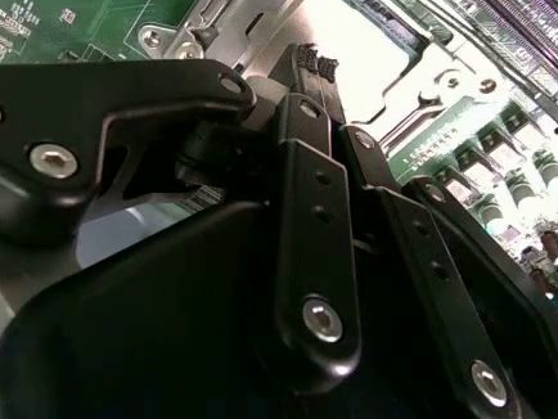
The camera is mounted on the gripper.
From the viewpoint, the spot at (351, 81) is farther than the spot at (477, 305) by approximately 5 cm.
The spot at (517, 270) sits 12 cm from the camera.
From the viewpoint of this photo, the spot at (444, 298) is 9 cm away.
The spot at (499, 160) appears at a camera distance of 18 cm.
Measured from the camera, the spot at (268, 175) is 11 cm away.
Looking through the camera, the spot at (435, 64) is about 16 cm away.
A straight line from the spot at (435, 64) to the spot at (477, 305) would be 8 cm long.
